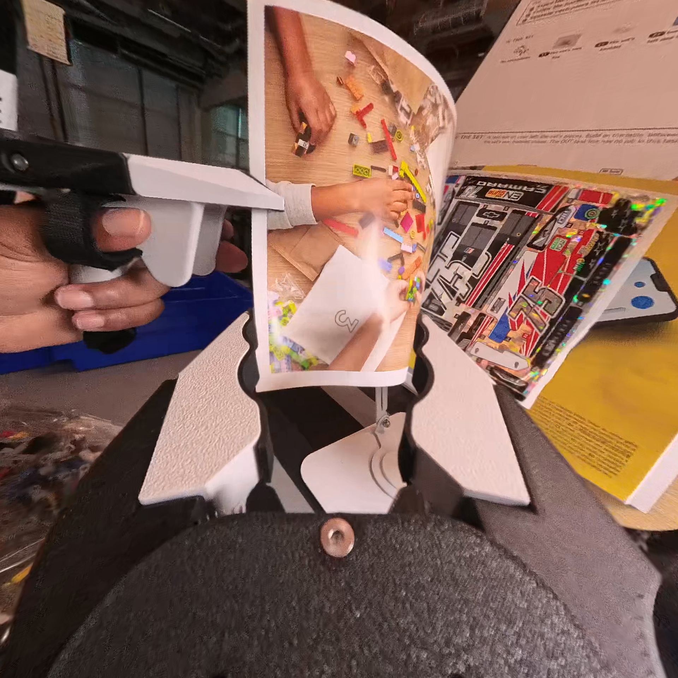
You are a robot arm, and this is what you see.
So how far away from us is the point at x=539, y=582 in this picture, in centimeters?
4 centimeters.
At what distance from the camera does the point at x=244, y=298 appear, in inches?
21 inches.
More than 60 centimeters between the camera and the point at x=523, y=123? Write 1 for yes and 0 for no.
0
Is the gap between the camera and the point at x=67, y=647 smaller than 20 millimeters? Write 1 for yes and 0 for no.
0
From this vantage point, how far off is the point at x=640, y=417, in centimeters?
16 centimeters.
